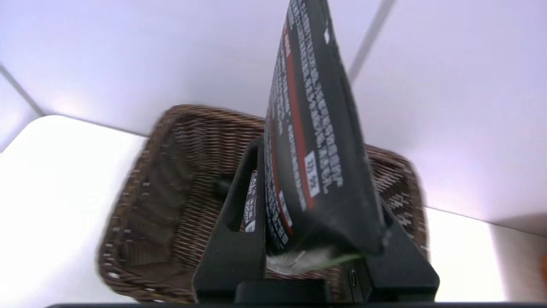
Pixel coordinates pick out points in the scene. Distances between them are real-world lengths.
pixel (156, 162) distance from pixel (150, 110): 103 mm
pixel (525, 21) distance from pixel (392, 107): 111 mm
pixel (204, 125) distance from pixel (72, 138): 226 mm
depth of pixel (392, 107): 275 mm
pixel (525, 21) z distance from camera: 191 mm
